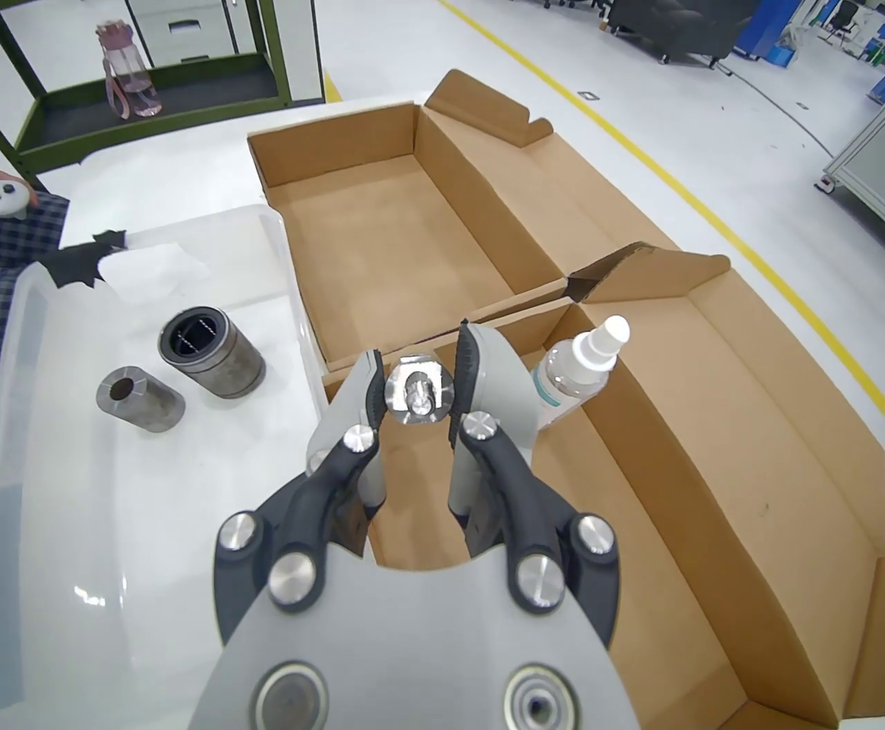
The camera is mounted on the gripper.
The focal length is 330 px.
1. Ranking the smaller grey metal cylinder and the white spray bottle by distance from the camera, which comes out farther?
smaller grey metal cylinder
2. Ranking the small silver metal fitting and the black bearing sleeve by distance from the camera, which comes out farther?
black bearing sleeve
3. What's the grasp width for the black bearing sleeve, in m?
0.052
4. How long is the black bearing sleeve in actual size, in m?
0.082
5. How much is the distance from the white spray bottle at (575, 372) to the small silver metal fitting at (415, 401), in m?
0.124
